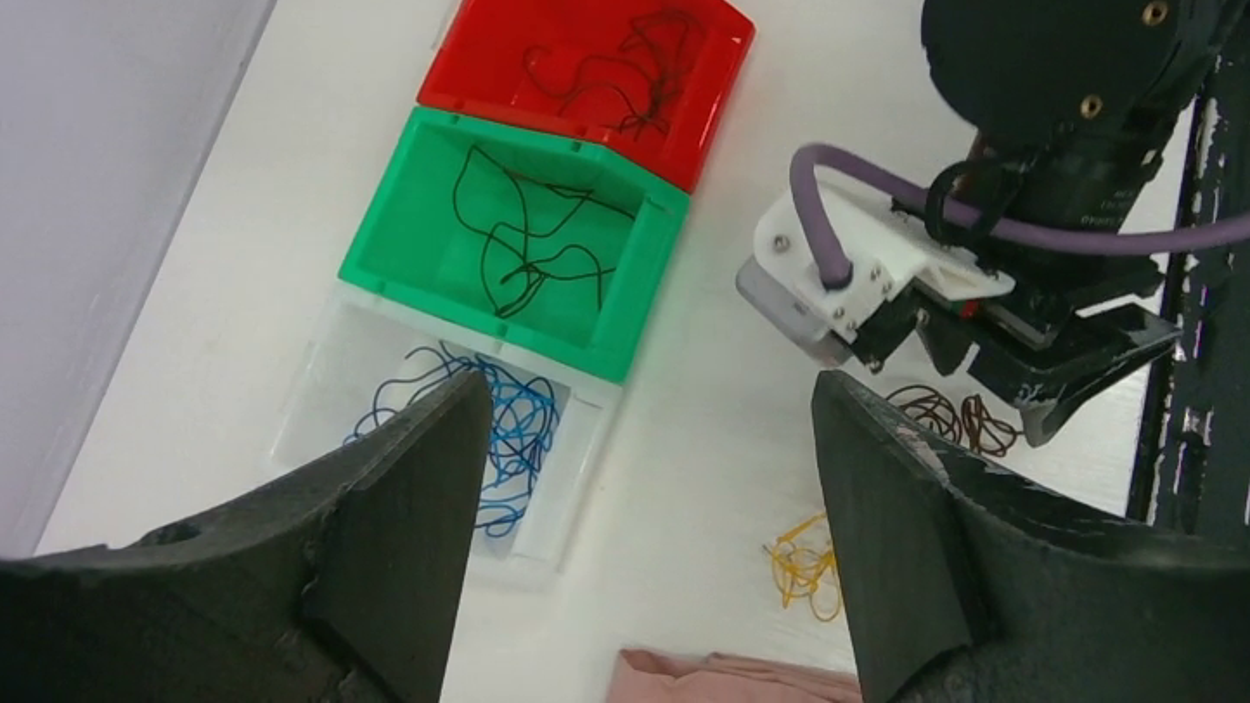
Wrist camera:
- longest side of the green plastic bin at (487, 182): 182 mm
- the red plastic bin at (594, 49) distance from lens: 536 mm
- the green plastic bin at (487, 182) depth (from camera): 520 mm
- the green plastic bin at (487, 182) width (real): 120 mm
